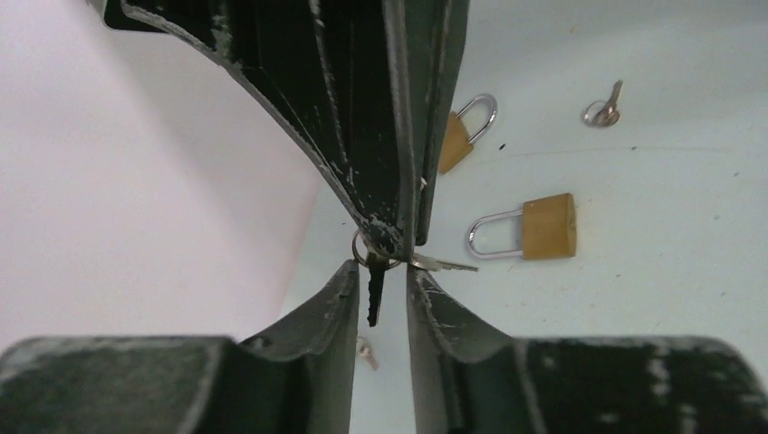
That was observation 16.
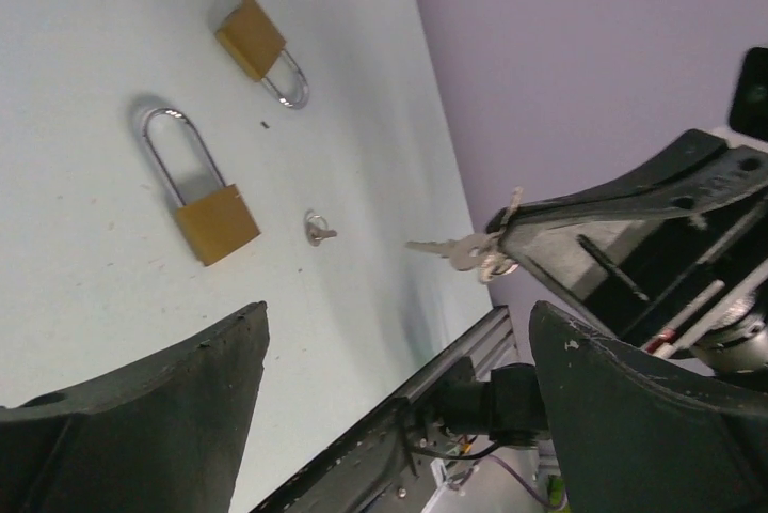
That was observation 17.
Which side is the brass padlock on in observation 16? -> Right.
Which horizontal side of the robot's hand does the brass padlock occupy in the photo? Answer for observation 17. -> Left.
